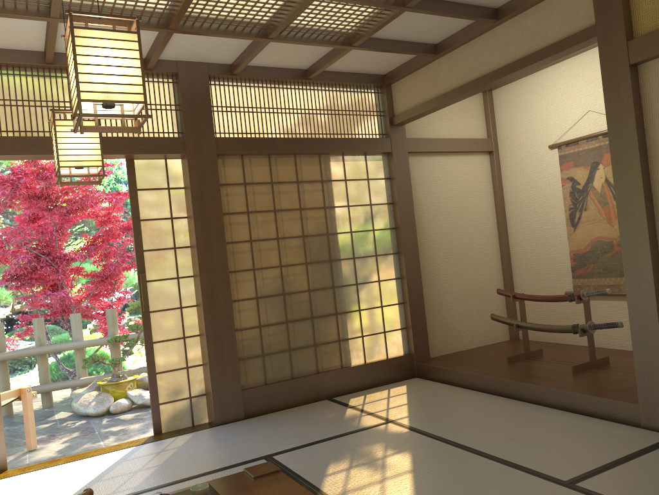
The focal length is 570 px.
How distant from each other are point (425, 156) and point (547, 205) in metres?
1.33

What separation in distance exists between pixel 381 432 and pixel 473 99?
3907 millimetres

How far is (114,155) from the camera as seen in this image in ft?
14.5

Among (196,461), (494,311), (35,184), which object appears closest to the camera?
(196,461)

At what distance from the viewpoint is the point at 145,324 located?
181 inches

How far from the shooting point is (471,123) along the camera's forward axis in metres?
6.25

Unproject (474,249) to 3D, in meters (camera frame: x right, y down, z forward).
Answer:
(1.57, 0.02, 6.16)

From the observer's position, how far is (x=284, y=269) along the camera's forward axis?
5.11 metres

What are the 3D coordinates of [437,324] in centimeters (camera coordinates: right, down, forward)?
(111, 79, 586)

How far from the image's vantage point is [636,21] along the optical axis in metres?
3.45

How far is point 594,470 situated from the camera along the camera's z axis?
118 inches

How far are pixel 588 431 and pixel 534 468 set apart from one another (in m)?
0.70

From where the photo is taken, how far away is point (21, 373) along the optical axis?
9530 mm

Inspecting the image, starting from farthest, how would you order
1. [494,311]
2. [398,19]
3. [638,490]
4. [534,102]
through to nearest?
[494,311], [534,102], [398,19], [638,490]

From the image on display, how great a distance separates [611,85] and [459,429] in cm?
243

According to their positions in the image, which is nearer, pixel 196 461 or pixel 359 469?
pixel 359 469

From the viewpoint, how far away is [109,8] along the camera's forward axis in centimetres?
355

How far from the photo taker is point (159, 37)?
406 centimetres

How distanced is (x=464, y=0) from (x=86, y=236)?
19.4ft

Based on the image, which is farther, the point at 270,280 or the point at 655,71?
the point at 270,280

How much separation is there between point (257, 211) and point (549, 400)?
280 centimetres

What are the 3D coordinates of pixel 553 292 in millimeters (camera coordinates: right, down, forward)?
(2293, 457, 5834)
